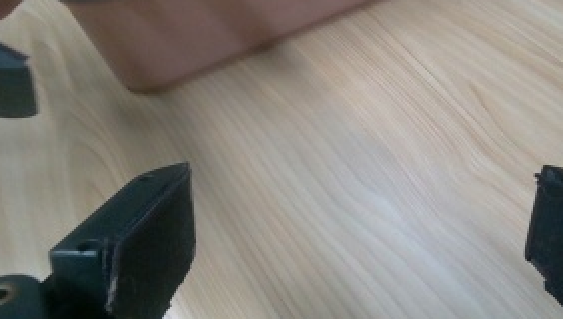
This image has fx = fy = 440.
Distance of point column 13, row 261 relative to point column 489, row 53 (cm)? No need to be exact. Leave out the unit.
31

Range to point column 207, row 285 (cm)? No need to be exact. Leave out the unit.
21

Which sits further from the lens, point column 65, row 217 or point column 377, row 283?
point column 65, row 217

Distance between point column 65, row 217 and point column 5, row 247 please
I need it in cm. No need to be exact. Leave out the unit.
3

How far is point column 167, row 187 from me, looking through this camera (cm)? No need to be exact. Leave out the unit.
9

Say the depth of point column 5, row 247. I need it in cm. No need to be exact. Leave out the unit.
24

